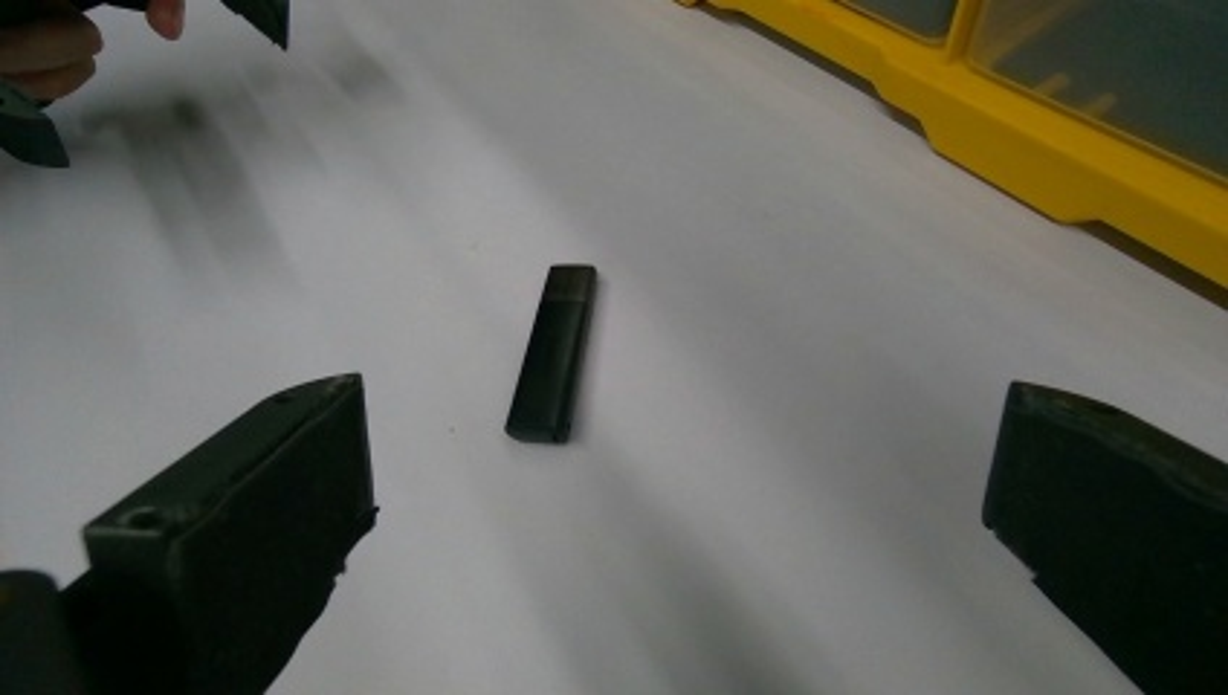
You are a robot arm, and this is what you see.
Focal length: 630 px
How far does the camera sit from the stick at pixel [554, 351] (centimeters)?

18.9cm

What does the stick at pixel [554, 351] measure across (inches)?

0.7in

